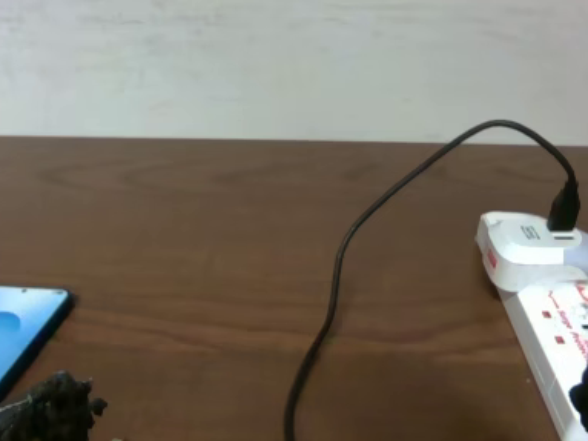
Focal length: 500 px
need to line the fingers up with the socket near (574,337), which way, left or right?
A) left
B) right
B) right
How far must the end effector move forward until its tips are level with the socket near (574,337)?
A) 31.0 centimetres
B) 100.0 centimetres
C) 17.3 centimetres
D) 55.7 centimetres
C) 17.3 centimetres
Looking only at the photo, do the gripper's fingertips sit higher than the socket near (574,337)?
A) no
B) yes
A) no
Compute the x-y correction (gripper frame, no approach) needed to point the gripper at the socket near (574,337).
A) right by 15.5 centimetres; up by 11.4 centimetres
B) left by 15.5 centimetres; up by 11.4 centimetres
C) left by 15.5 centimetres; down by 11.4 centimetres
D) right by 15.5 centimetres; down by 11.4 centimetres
D) right by 15.5 centimetres; down by 11.4 centimetres
